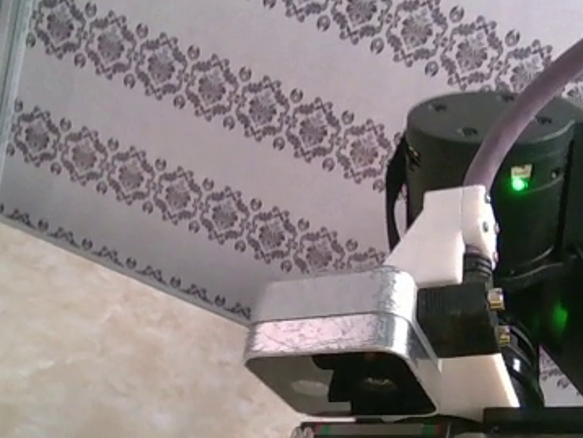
camera proximity the spot at pixel 93,297 vs the spot at pixel 217,204:
The spot at pixel 93,297
the spot at pixel 447,77 z distance from camera:
66.3 centimetres
distance camera to the spot at pixel 176,70:
71.0 centimetres
